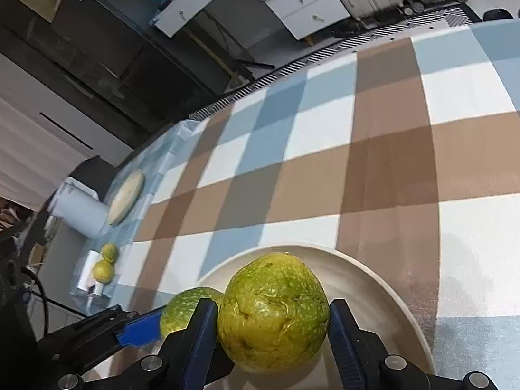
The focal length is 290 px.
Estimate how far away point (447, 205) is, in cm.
14.1
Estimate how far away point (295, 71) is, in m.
1.401
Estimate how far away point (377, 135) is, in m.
0.199
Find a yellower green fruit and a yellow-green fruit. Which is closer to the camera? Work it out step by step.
Yellower green fruit: pixel (104, 271), depth: about 62.4 cm
Yellow-green fruit: pixel (275, 309), depth: about 10.5 cm
Depths: 10.5 < 62.4
Closer to the camera: yellow-green fruit
